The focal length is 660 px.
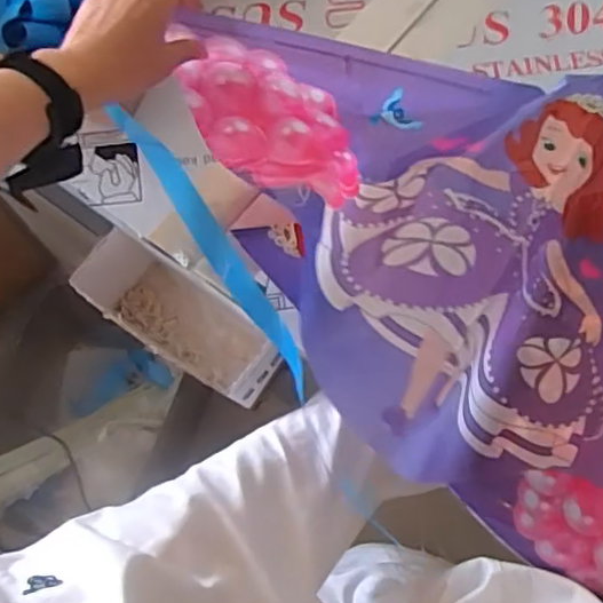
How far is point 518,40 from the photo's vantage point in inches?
31.41

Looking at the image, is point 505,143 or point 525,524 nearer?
point 525,524

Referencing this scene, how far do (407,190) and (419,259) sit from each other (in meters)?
0.098

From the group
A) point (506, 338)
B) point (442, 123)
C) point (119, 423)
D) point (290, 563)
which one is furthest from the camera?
point (119, 423)

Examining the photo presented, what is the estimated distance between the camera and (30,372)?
1.152 metres

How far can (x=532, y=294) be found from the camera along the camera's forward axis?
0.657 metres

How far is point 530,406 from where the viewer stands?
0.615m

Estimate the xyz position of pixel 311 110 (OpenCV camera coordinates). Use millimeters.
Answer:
(15, -183, 701)

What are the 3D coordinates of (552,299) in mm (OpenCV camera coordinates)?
(256, -2, 658)

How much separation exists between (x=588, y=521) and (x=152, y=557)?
384 millimetres

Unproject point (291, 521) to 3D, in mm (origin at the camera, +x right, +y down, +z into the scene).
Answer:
(-9, 197, 573)

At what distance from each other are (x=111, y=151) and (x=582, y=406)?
0.561m

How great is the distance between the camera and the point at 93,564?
517 mm

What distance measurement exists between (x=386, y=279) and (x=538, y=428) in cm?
20.4

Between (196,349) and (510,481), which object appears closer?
(510,481)

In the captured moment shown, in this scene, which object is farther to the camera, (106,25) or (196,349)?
(196,349)

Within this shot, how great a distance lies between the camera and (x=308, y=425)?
2.102 ft

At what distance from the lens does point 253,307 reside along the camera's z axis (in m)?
0.635

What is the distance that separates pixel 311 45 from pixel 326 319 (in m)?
0.263

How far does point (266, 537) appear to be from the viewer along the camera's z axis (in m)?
0.562

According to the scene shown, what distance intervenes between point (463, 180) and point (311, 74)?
17.8 cm

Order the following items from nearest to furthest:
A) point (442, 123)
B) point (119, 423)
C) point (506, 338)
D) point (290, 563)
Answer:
point (290, 563)
point (506, 338)
point (442, 123)
point (119, 423)

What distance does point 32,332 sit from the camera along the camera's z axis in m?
1.149
